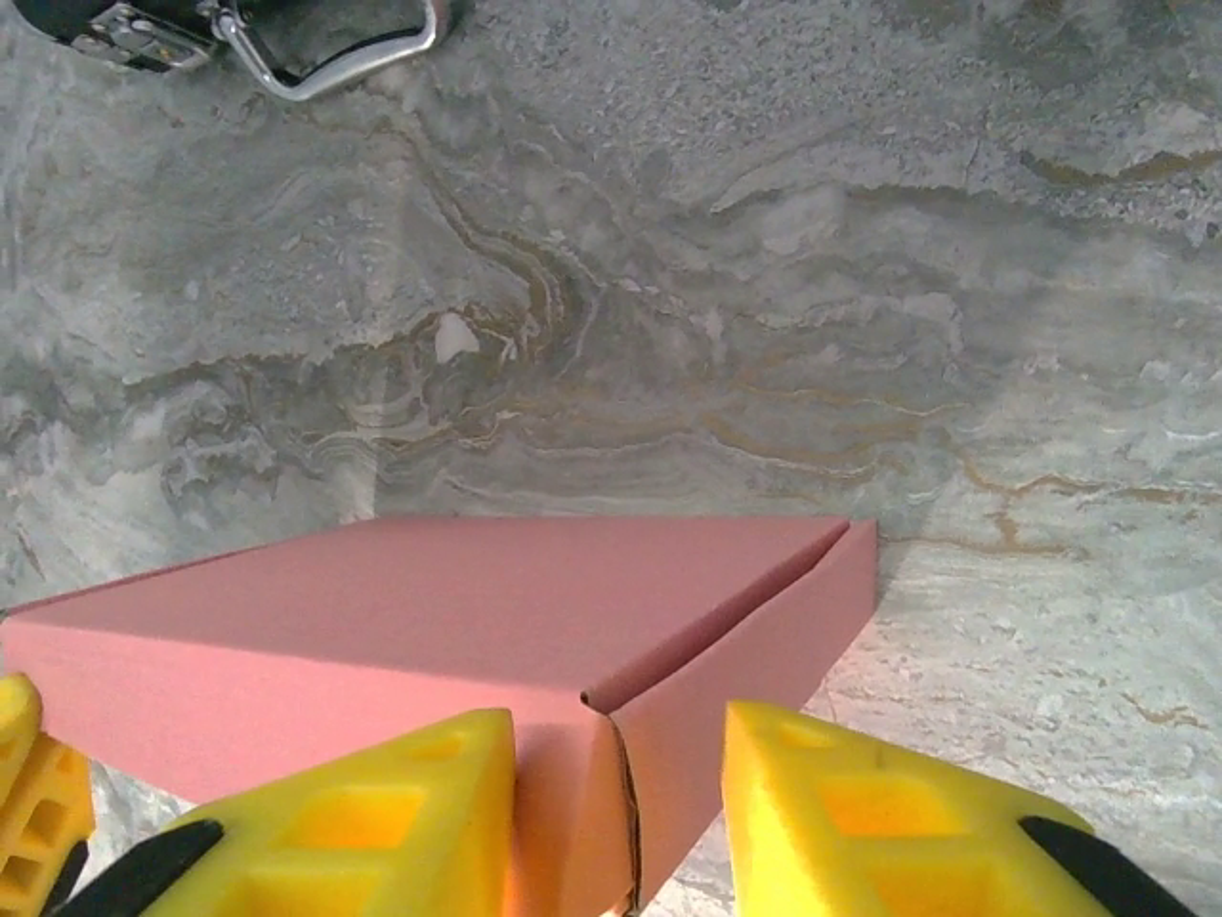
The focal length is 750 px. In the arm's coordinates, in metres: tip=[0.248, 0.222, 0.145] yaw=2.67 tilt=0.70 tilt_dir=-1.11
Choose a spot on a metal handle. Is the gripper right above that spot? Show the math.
Metal handle: at (379, 52)
Where the gripper would land: (630, 736)
Gap right in the image ≈ -0.175 m
Gap up in the image ≈ 0.179 m
Image right, in the arm's axes = (cos(yaw), sin(yaw)) = (cos(2.67), sin(2.67)) = (-0.891, 0.454)
Image up, in the arm's axes = (-sin(yaw), cos(yaw)) = (-0.454, -0.891)
Move = gap right × image right + gap up × image up = -0.175 × (-0.891, 0.454) + 0.179 × (-0.454, -0.891) = (0.075, -0.239) m
New position = tip + move = (0.248, 0.222) + (0.075, -0.239) = (0.323, -0.017) m
Distance to move = √(0.075² + (-0.239)²) = 0.250 m
Lined up (within 0.02 m)? 0.250 ≥ 0.02, so no
